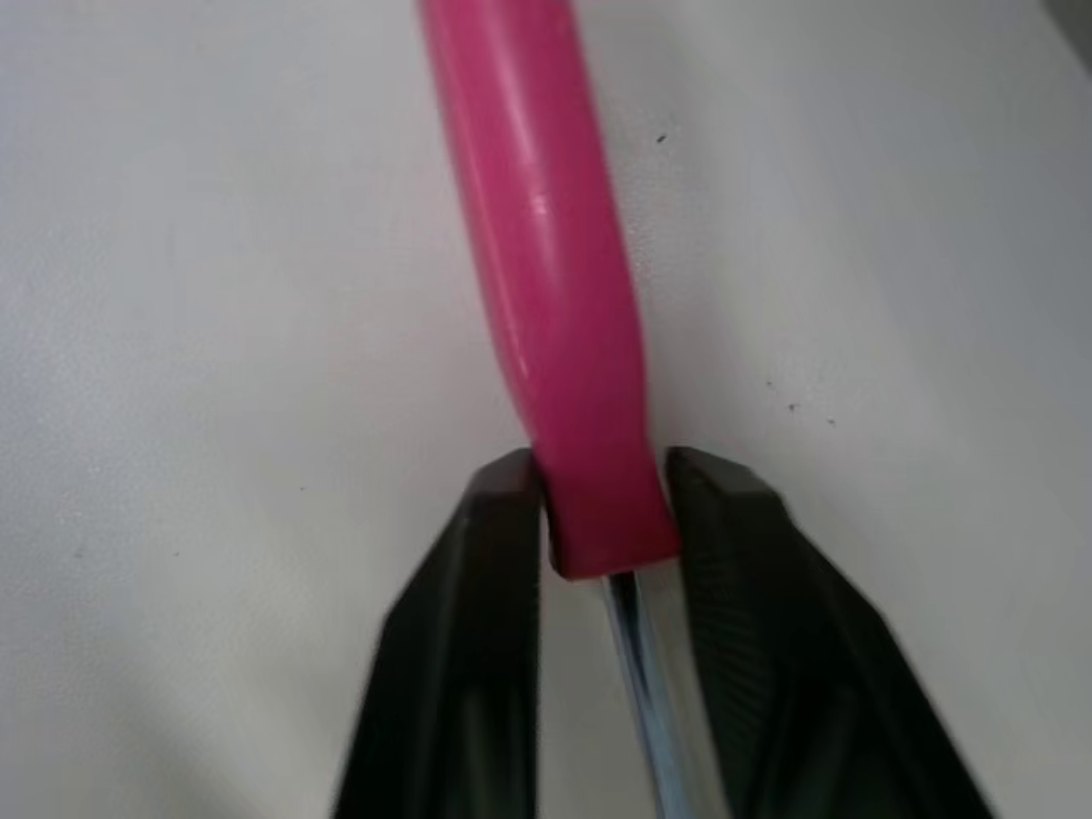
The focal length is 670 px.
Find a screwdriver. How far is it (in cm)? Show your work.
Location: (538, 255)
Edges: (520, 416), (644, 390)
Size in pixels = sqrt((644 - 520)^2 + (416 - 390)^2) = 127 px
Physical size ≈ 1.6 cm
Distance = focal length * physical size / size in pixels = 670 * 1.6 / 127 = 8.4 cm
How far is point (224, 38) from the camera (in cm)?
9.8
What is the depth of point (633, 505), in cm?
8.7
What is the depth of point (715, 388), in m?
0.103
